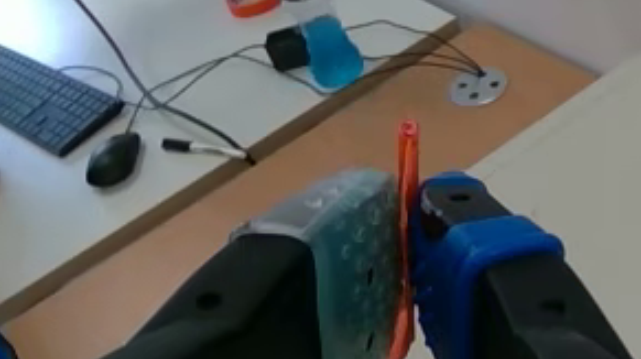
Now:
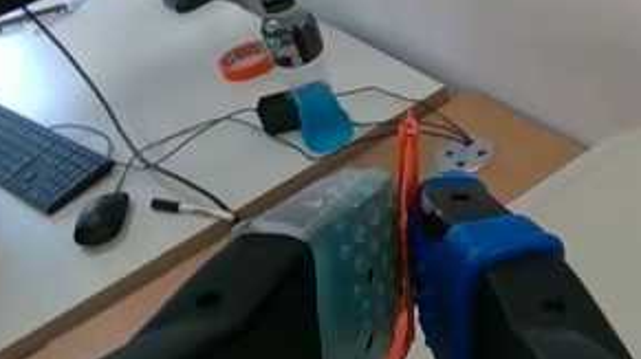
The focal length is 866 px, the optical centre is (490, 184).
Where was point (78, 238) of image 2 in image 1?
[90, 180]
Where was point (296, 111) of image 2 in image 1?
[305, 46]
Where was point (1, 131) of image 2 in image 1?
[10, 74]
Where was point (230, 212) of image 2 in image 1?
[241, 150]
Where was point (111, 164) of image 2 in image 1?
[120, 104]
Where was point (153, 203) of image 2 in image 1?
[164, 143]
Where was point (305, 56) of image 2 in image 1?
out of view
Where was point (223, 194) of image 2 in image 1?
[234, 133]
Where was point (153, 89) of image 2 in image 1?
[160, 28]
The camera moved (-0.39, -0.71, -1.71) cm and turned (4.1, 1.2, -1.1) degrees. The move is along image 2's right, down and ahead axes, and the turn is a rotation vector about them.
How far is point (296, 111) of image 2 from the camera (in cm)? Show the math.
Same point in image 1: (305, 46)
Lens distortion: small
With the camera's turn undone = (305, 46) rotated by (-4.1, -1.2, 1.1) degrees = (290, 105)
Shift in x = 290 − 296 = -6 px, too small to triangulate
Depth by eye ≈ 118.9 cm
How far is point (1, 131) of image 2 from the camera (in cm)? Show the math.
Same point in image 1: (10, 74)
Lens distortion: too large to triangulate
Depth by eye ≈ 135.8 cm
